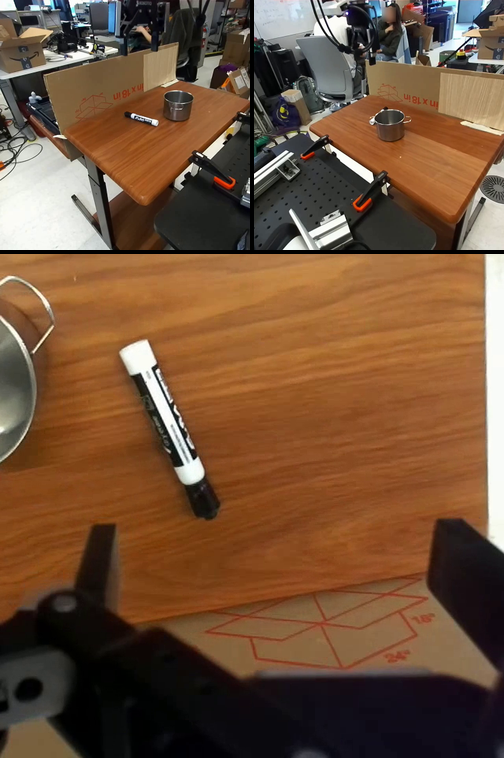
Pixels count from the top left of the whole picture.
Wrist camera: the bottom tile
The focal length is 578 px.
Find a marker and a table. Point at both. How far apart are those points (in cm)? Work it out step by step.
Marker: at (170, 423), depth ≈ 35.0 cm
Table: at (342, 388), depth ≈ 36.7 cm
Offset across the image ≈ 11.1 cm
Depth offset = 36.7 − 35.0 = 1.7 cm
Total distance = √(offset across the image² + depth offset²) = √(11.1² + 1.7²) = 11.2 cm
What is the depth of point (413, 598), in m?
0.393
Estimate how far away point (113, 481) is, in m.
0.380
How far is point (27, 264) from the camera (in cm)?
33.8
